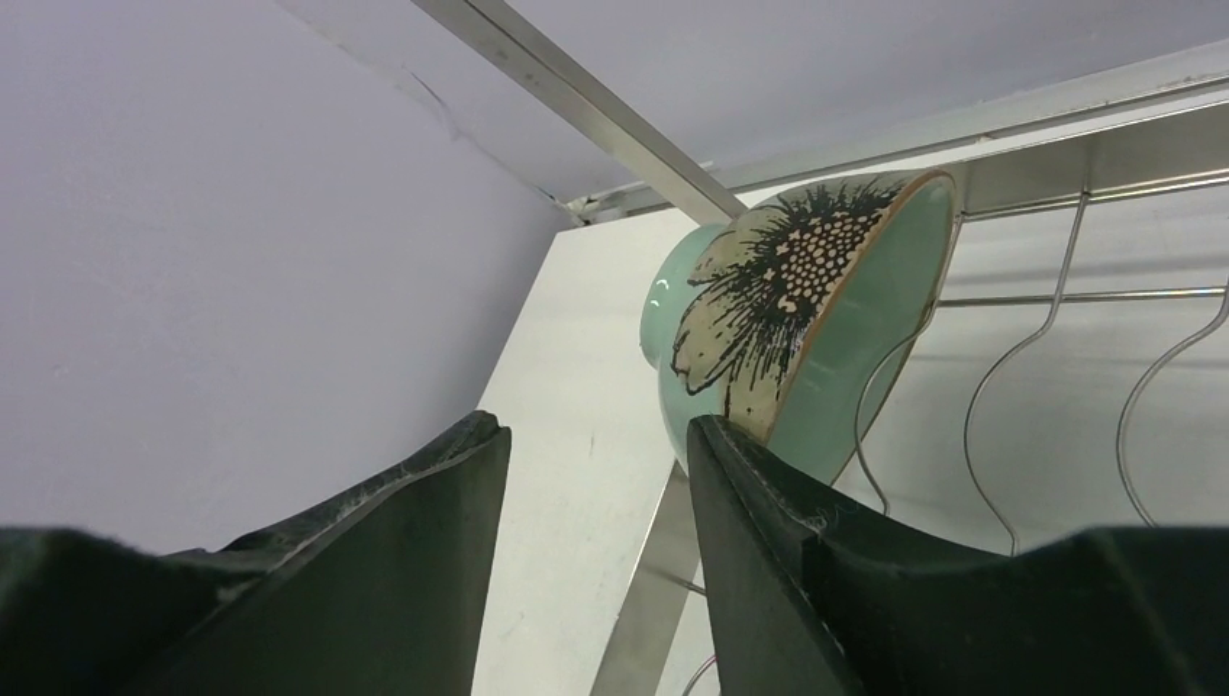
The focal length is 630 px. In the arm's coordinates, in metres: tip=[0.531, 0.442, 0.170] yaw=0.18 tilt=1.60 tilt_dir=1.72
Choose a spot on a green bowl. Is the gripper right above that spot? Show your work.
Green bowl: pixel (796, 289)
Spot straight below the gripper: (906, 595)
Offset right in the image ≈ 0.052 m, ignoring height (the point only appears left of the landing spot because of the viewpoint)
Offset up in the image ≈ 0.015 m
Image right, in the arm's axes = (cos(yaw), sin(yaw)) = (cos(0.18), sin(0.18)) = (0.984, 0.179)
Image up, in the arm's axes = (-sin(yaw), cos(yaw)) = (-0.179, 0.984)
Move = offset right × image right + offset up × image up = 0.052 × (0.984, 0.179) + 0.015 × (-0.179, 0.984) = (0.048, 0.024) m
Goal = tip + move = (0.531, 0.442) + (0.048, 0.024) = (0.579, 0.466) m
Length of the move = √(0.048² + 0.024²) = 0.054 m
Lined up (within 0.02 m)? 0.054 ≥ 0.02, so no
